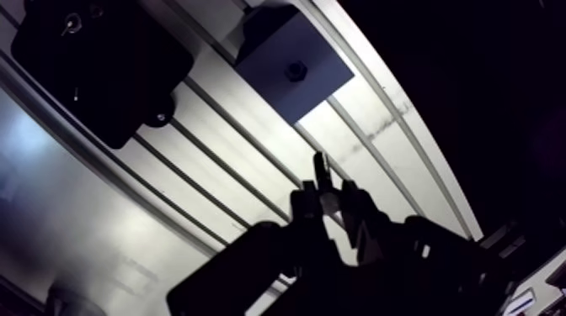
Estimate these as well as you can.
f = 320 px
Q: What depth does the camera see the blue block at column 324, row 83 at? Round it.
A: ~0.27 meters
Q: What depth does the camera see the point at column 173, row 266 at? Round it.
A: ~0.48 meters
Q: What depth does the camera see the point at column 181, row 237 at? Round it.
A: ~0.45 meters
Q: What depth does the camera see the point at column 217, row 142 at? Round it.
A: ~0.38 meters
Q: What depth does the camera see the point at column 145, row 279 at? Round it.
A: ~0.50 meters
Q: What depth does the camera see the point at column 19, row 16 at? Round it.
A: ~0.28 meters
